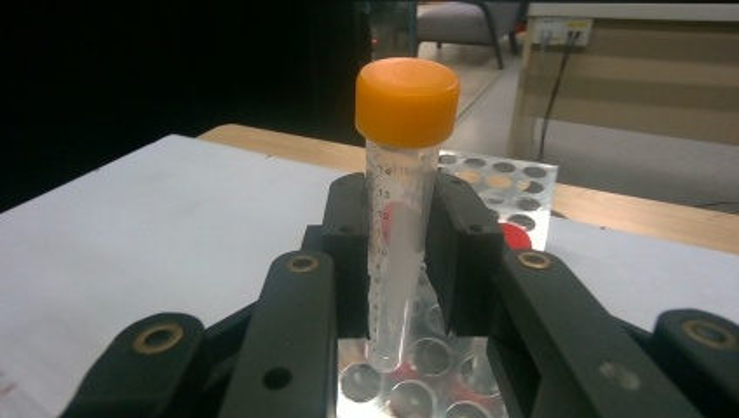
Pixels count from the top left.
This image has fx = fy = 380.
the orange cap seen at (x=406, y=100) z distance from camera = 7 cm
point (x=631, y=190) z distance from camera = 162 cm
point (x=232, y=328) z distance from camera = 7 cm
point (x=488, y=122) z distance from camera = 235 cm
point (x=731, y=220) z distance from camera = 38 cm
